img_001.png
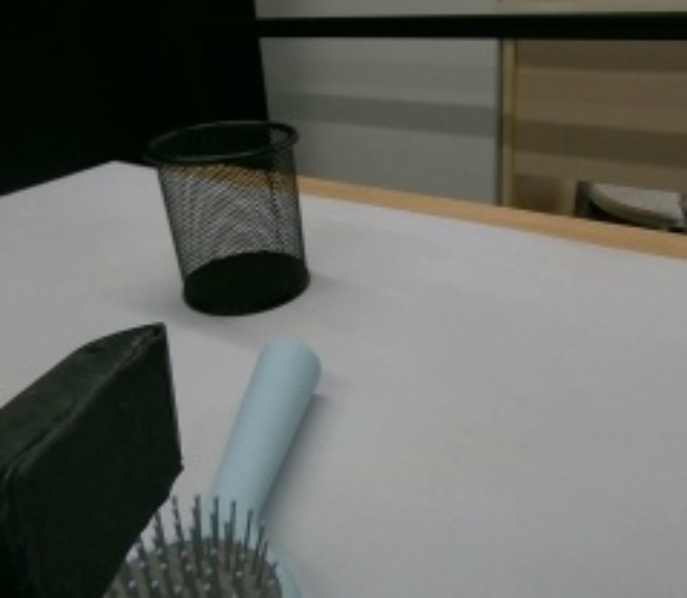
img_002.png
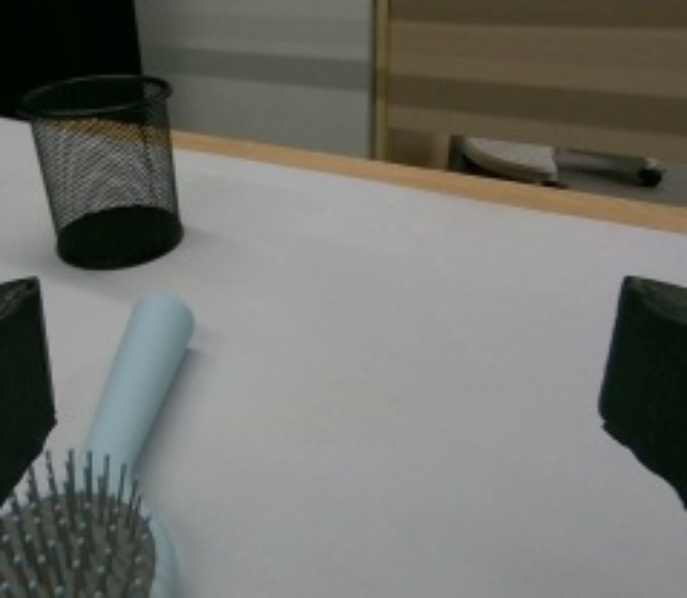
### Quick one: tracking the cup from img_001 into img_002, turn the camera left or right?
Left

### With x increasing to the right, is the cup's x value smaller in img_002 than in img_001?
Yes

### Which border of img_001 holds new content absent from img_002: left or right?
Left

